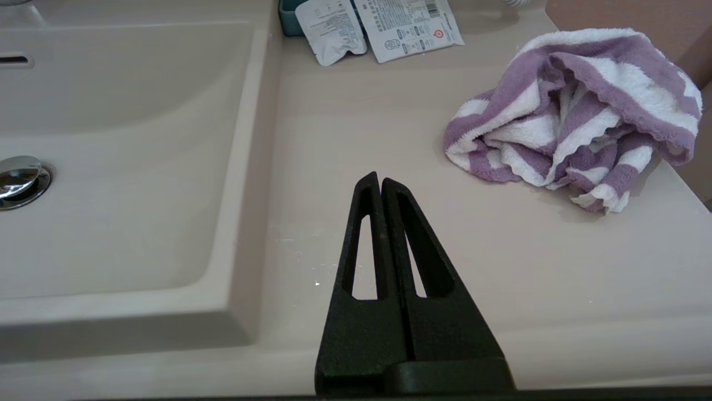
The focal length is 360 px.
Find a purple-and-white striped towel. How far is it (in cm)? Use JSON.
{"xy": [578, 113], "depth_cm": 29.2}
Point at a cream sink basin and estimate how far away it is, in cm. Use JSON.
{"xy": [112, 184], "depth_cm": 39.2}
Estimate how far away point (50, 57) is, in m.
0.40
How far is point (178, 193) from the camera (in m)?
0.36
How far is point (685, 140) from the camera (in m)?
0.27
